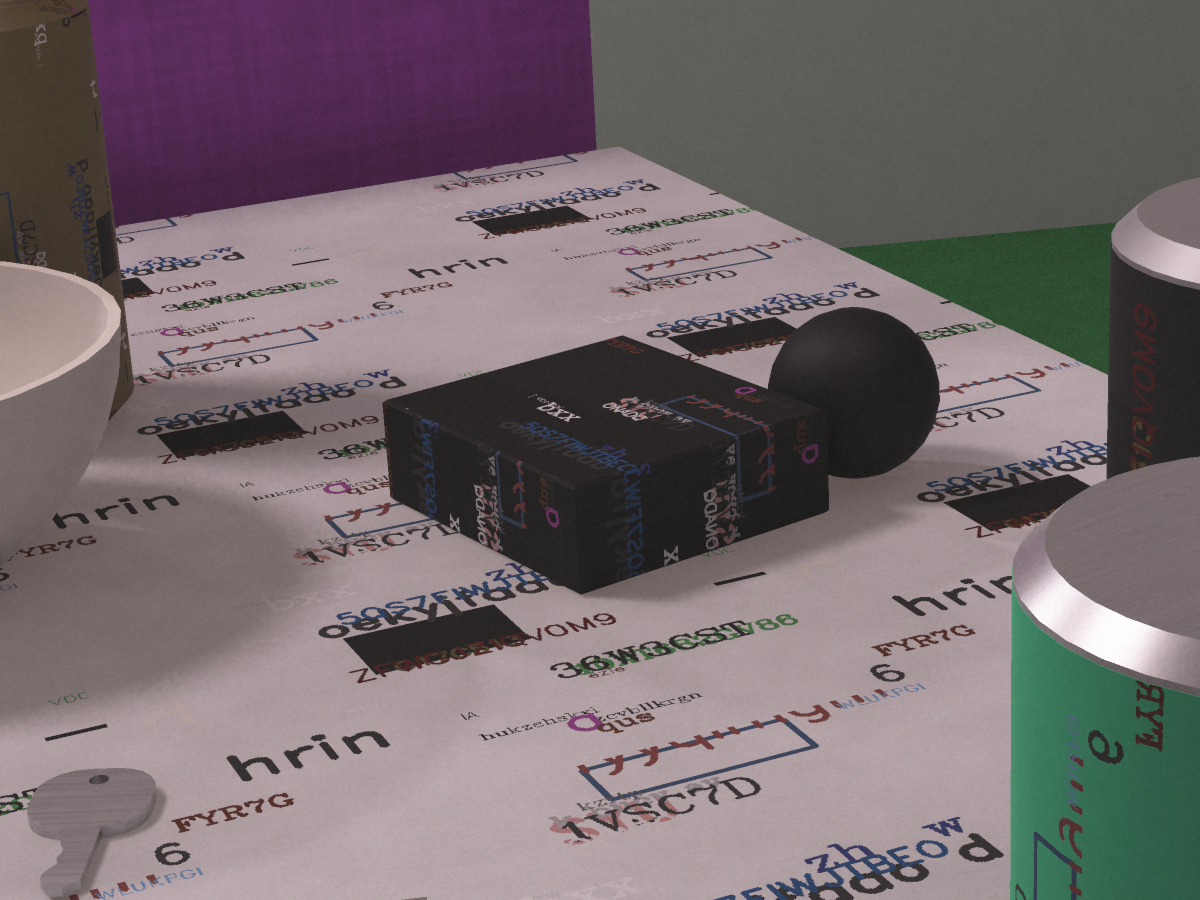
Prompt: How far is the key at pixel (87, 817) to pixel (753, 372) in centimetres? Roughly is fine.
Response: 29 cm.

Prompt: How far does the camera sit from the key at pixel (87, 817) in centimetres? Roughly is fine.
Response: 50 cm.

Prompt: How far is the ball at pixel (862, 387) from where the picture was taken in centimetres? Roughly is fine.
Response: 63 cm.

